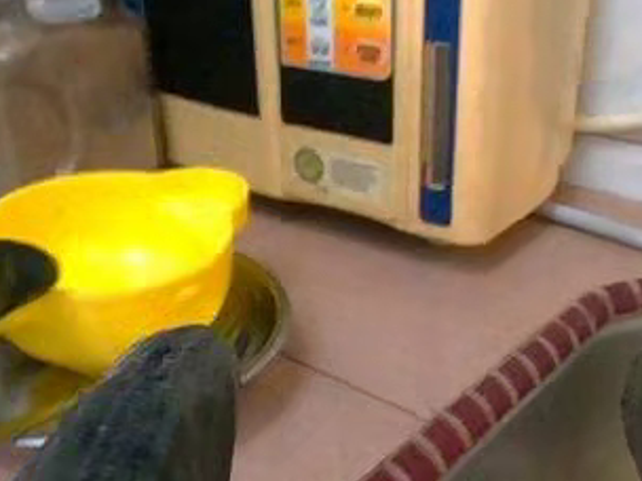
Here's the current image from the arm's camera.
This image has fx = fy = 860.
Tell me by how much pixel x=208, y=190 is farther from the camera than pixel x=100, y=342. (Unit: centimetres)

6.8 cm.

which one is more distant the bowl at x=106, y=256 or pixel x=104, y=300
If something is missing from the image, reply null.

The bowl at x=106, y=256.

